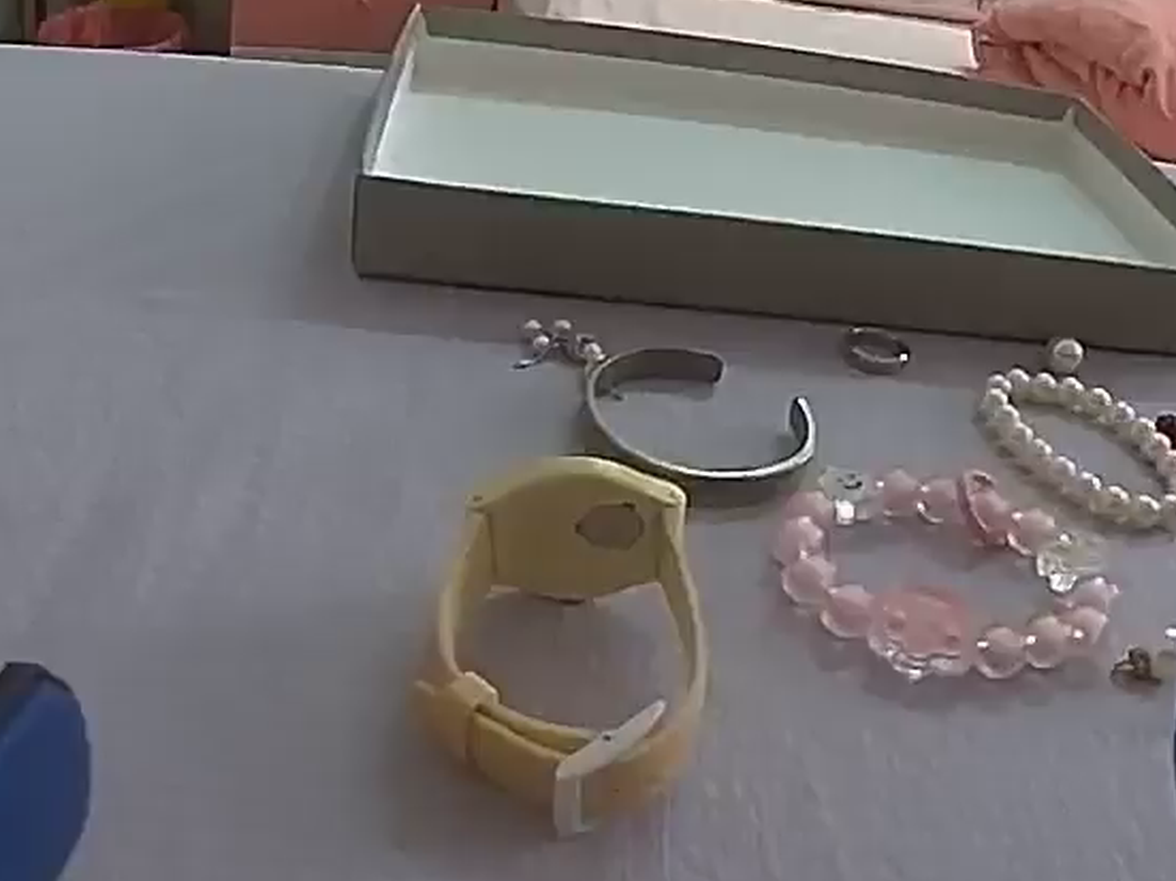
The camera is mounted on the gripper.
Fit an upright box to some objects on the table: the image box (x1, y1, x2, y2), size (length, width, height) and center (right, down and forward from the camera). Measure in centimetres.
yellow wristwatch: [414, 456, 709, 834]; [7.3, 6.0, 3.5]; [-0.3, 4.5, 26.2] cm

